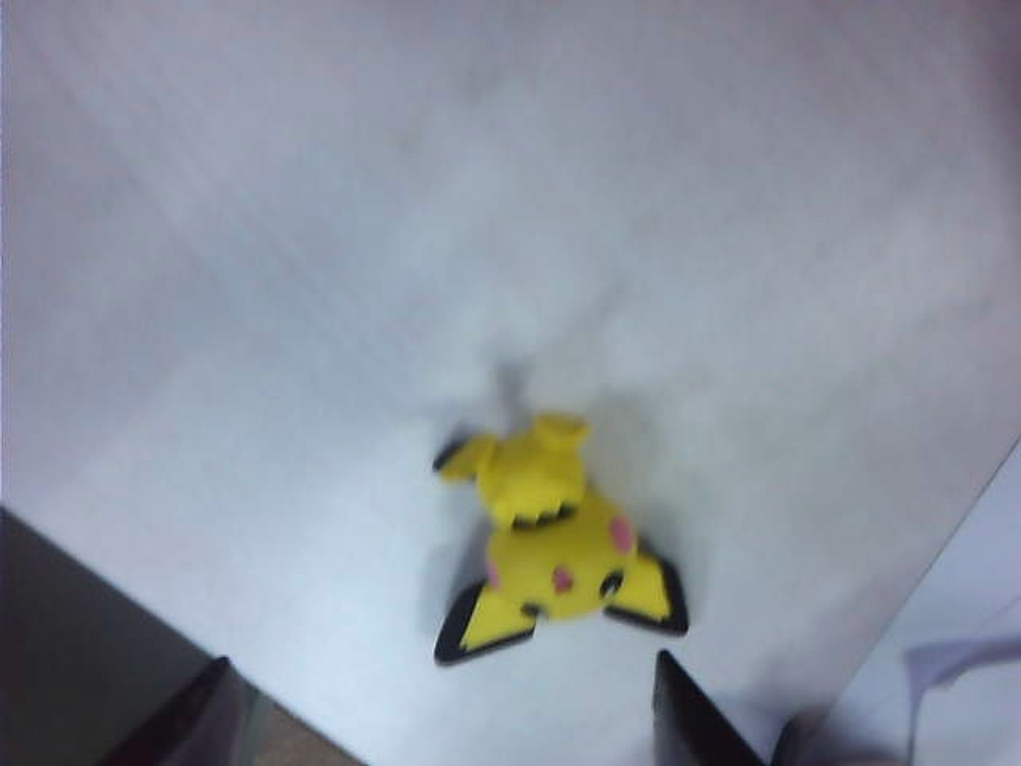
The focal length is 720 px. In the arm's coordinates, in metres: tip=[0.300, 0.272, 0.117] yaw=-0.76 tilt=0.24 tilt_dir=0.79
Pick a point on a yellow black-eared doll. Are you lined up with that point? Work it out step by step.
Yellow black-eared doll: at (551, 535)
Where the gripper would land: (483, 456)
Gap right in the picture ≈ 0.015 m
Gap up in the picture ≈ -0.014 m
Picture right, in the arm's axes = (cos(yaw), sin(yaw)) = (cos(-0.76), sin(-0.76)) = (0.725, -0.689)
Picture up, in the arm's axes = (-sin(yaw), cos(yaw)) = (0.689, 0.725)
Move = gap right × picture right + gap up × picture up = 0.015 × (0.725, -0.689) + (-0.014) × (0.689, 0.725) = (0.001, -0.020) m
New position = tip + move = (0.300, 0.272) + (0.001, -0.020) = (0.301, 0.252) m
Length of the move = √(0.001² + (-0.020)²) = 0.02002 m
Lined up (within 0.02 m)? 0.02002 ≥ 0.02, so no
